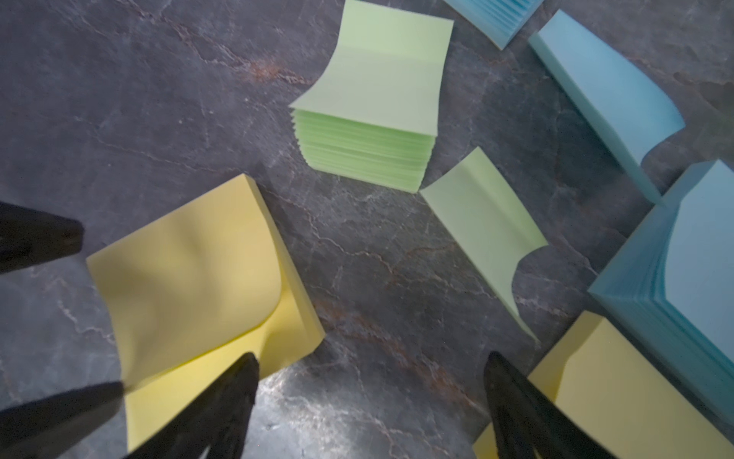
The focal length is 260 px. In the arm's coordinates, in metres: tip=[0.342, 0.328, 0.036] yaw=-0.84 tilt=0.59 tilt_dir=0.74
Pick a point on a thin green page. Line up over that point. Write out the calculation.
Thin green page: pixel (472, 199)
Spot straight below the gripper: (370, 348)
Offset right in the picture ~ 0.048 m
Offset up in the picture ~ 0.064 m
Picture right, in the arm's axes = (cos(yaw), sin(yaw)) = (cos(-0.84), sin(-0.84)) = (0.667, -0.745)
Picture up, in the arm's axes = (-sin(yaw), cos(yaw)) = (0.745, 0.667)
Move = offset right * picture right + offset up * picture up = 0.048 * (0.667, -0.745) + 0.064 * (0.745, 0.667) = (0.080, 0.007) m
Goal = tip + move = (0.342, 0.328) + (0.080, 0.007) = (0.422, 0.335) m
Distance to move = sqrt(0.080**2 + 0.007**2) = 0.080 m
Lined up already (within 0.02 m)? 0.080 >= 0.02, so no
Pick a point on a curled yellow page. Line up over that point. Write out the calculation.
Curled yellow page: pixel (187, 279)
Spot straight below the gripper: (370, 348)
Offset right in the picture ~ -0.082 m
Offset up in the picture ~ 0.029 m
Picture right, in the arm's axes = (cos(yaw), sin(yaw)) = (cos(-0.84), sin(-0.84)) = (0.667, -0.745)
Picture up, in the arm's axes = (-sin(yaw), cos(yaw)) = (0.745, 0.667)
Move = offset right * picture right + offset up * picture up = -0.082 * (0.667, -0.745) + 0.029 * (0.745, 0.667) = (-0.033, 0.080) m
Goal = tip + move = (0.342, 0.328) + (-0.033, 0.080) = (0.309, 0.408) m
Distance to move = sqrt((-0.033)**2 + 0.080**2) = 0.087 m
Lined up already (within 0.02 m)? 0.087 >= 0.02, so no
